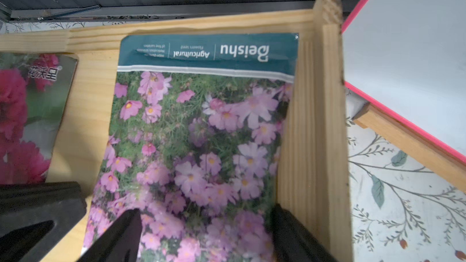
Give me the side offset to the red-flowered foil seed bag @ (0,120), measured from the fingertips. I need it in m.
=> Left by 0.166 meters.
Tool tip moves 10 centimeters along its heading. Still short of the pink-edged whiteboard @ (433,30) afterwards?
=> Yep.
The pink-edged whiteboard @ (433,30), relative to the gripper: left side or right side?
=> Right.
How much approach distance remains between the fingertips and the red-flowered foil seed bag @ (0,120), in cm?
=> 7.0 centimeters.
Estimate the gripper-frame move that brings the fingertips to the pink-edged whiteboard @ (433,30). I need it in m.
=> Right by 0.196 meters, then up by 0.071 meters, then forward by 0.119 meters.
